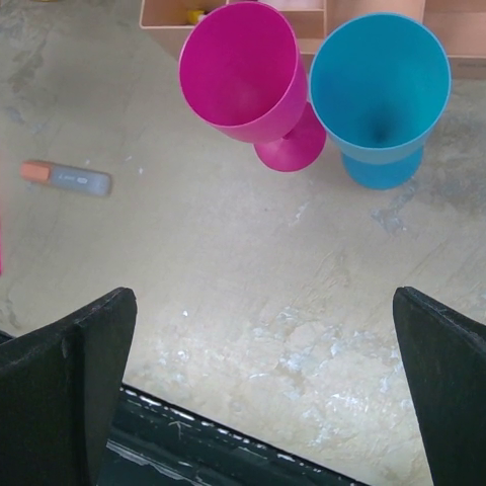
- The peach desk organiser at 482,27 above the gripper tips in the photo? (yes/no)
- Yes.
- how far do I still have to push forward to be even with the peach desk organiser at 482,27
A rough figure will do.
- About 33 cm.
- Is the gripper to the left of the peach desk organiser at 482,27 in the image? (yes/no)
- Yes.
